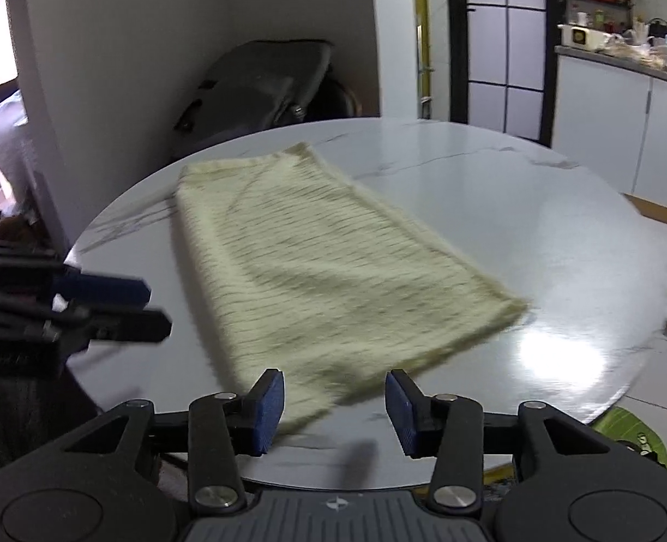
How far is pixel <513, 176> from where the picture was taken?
I'd estimate 39.2 cm.
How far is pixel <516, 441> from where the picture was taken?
I'd estimate 8.3 cm.
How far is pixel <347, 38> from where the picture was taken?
I'd estimate 89.9 cm.
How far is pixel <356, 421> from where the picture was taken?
I'd estimate 17.6 cm.
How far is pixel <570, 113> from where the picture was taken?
I'd estimate 164.7 cm.
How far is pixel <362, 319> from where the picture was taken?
I'd estimate 22.7 cm.
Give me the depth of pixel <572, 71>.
Around 152.2 cm.
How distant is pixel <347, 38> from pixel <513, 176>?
I get 71.9 cm.
